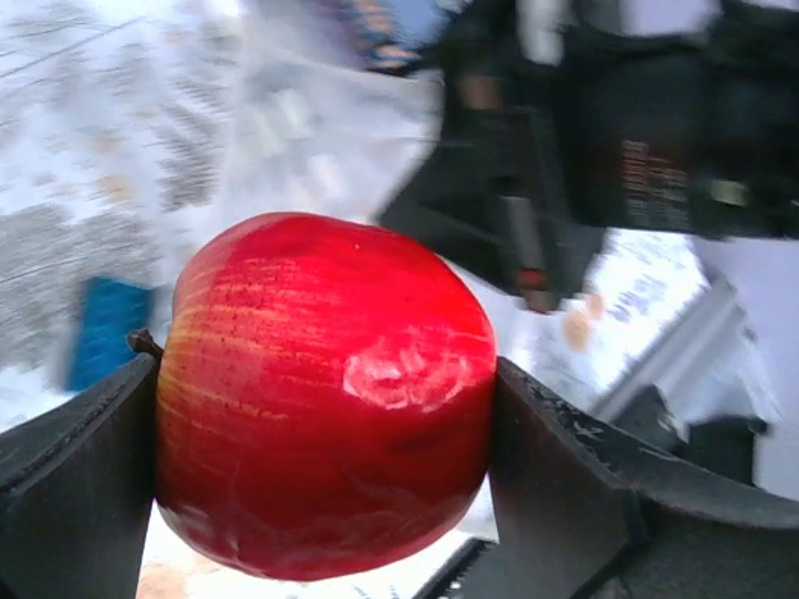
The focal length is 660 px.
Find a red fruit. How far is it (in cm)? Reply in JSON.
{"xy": [327, 372], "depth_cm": 10.8}
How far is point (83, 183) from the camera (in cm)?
36.7
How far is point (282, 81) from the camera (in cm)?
45.3
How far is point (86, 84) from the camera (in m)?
0.38
